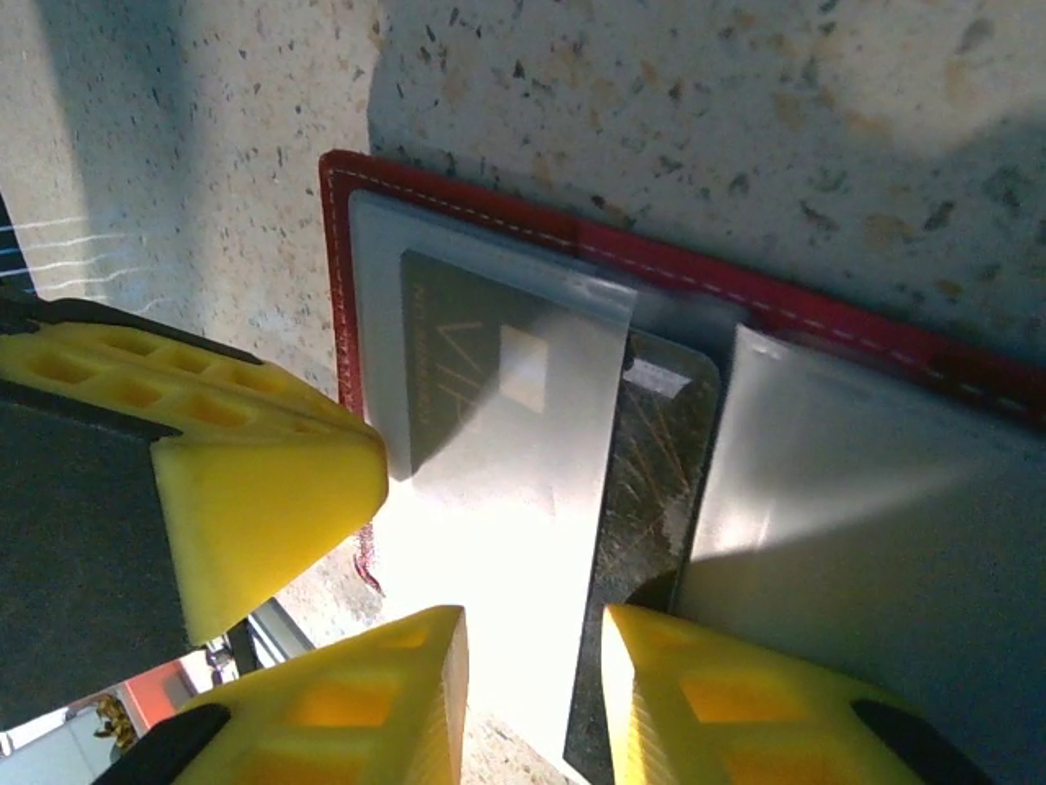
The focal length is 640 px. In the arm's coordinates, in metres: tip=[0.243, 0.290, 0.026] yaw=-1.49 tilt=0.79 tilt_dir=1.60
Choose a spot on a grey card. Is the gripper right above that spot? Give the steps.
Grey card: pixel (492, 370)
Going straight down, the gripper lands at: (580, 602)
Gap right in the picture ≈ -0.016 m
Gap up in the picture ≈ 0.034 m
Picture right, in the arm's axes = (cos(yaw), sin(yaw)) = (cos(-1.49), sin(-1.49)) = (0.081, -0.997)
Picture up, in the arm's axes = (-sin(yaw), cos(yaw)) = (0.997, 0.081)
Move = gap right × picture right + gap up × picture up = -0.016 × (0.081, -0.997) + 0.034 × (0.997, 0.081) = (0.033, 0.019) m
Goal = tip + move = (0.243, 0.290) + (0.033, 0.019) = (0.276, 0.309) m
Length of the move = √(0.033² + 0.019²) = 0.038 m
Lined up (within 0.02 m)? 0.038 ≥ 0.02, so no
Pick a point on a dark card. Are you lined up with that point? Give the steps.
Dark card: pixel (646, 524)
Going straight down, the gripper lands at: (580, 602)
Gap right in the picture ≈ 0.012 m
Gap up in the picture ≈ 0.020 m
Picture right, in the arm's axes = (cos(yaw), sin(yaw)) = (cos(-1.49), sin(-1.49)) = (0.081, -0.997)
Picture up, in the arm's axes = (-sin(yaw), cos(yaw)) = (0.997, 0.081)
Move = gap right × picture right + gap up × picture up = 0.012 × (0.081, -0.997) + 0.020 × (0.997, 0.081) = (0.021, -0.010) m
Goal = tip + move = (0.243, 0.290) + (0.021, -0.010) = (0.264, 0.280) m
Length of the move = √(0.021² + (-0.010)²) = 0.023 m
Lined up (within 0.02 m)? 0.023 ≥ 0.02, so no
